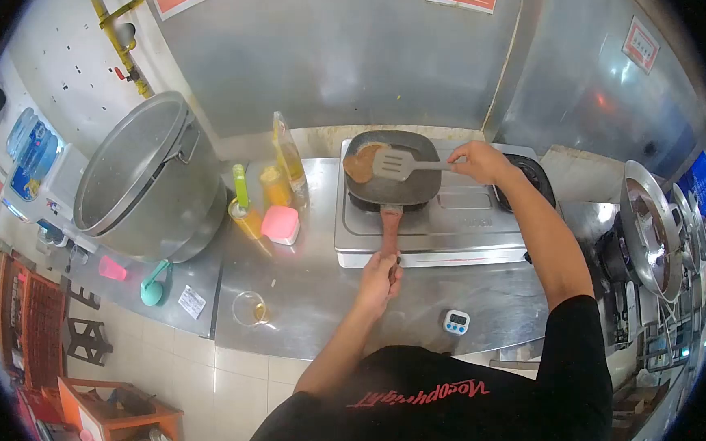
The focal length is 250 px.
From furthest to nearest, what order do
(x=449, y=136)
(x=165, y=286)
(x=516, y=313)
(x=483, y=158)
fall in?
(x=449, y=136)
(x=165, y=286)
(x=516, y=313)
(x=483, y=158)

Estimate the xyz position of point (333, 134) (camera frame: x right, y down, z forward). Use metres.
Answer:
(-0.077, -0.350, 0.974)

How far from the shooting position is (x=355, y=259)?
651 mm

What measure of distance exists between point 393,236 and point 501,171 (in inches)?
10.45

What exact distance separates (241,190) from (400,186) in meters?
0.407

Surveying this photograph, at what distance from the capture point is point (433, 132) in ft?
3.087

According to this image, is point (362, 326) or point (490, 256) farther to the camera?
point (490, 256)

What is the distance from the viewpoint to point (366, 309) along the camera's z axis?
16.73 inches

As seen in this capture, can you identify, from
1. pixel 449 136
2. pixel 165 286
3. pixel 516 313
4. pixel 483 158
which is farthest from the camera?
pixel 449 136

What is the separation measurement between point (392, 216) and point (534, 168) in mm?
502

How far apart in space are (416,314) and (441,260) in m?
0.160

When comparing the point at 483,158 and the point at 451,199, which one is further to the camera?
the point at 451,199

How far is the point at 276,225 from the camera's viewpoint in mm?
683

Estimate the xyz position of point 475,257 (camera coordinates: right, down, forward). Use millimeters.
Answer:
(348, 104, 642)

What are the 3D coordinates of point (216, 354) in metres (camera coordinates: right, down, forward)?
(-0.855, 0.850, 1.237)

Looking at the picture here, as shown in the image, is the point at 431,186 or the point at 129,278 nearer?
the point at 431,186

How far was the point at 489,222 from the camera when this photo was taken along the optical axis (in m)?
0.630

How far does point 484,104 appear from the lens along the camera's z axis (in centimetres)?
77.1

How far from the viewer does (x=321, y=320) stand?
631mm

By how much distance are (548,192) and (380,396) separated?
0.724 metres

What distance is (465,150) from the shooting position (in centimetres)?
44.4

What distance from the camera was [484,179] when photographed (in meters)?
0.411

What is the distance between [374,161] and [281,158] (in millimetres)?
257
